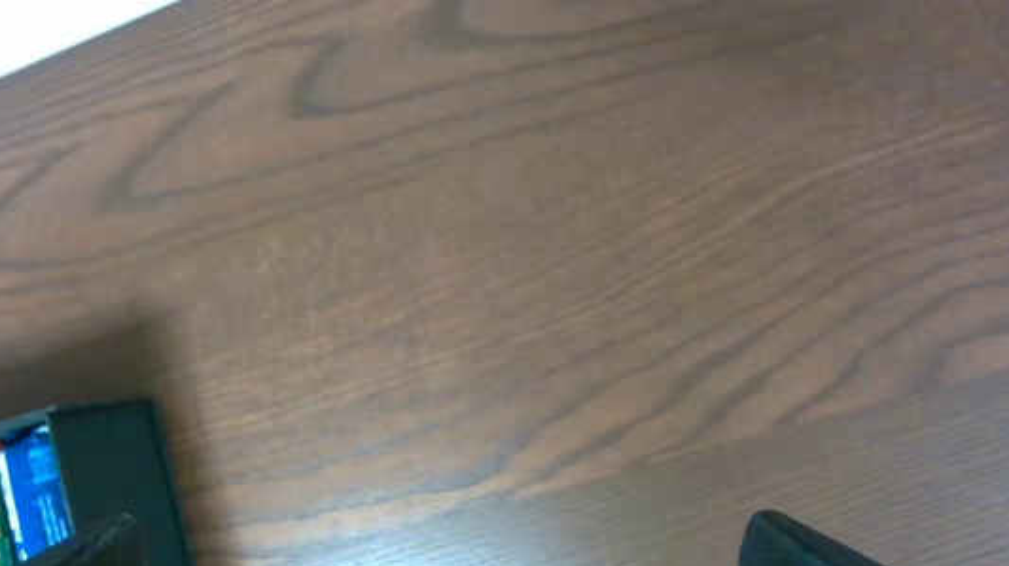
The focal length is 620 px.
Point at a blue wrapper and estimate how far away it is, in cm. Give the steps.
Position in the image: (33, 489)
Edges: (5, 499), (62, 485)
Apparent span = √((62 − 5)² + (499 − 485)²) = 59 px
True span ≈ 3.0 cm
Depth = focal length × true span / apparent span = 620 × 3.0 / 59 = 31.5 cm
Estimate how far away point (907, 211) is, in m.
0.31
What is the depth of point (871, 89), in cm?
31.2
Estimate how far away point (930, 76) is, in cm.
30.7
